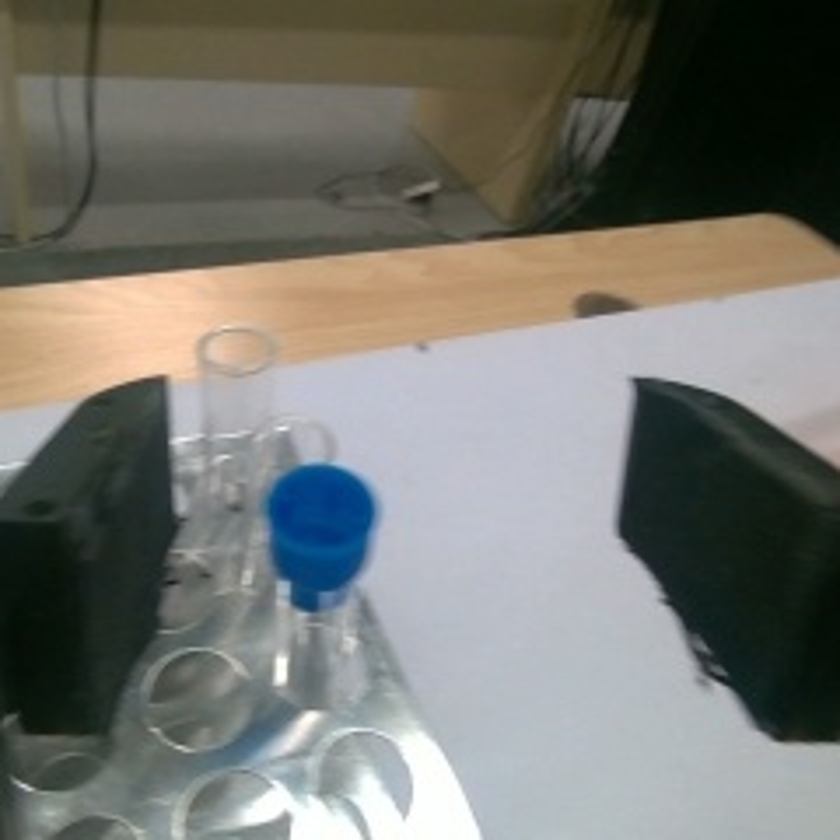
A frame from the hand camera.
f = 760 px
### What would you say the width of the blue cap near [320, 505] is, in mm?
roughly 13 millimetres

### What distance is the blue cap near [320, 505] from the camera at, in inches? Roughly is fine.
That's 4 inches.

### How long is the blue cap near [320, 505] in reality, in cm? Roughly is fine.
2 centimetres, roughly.

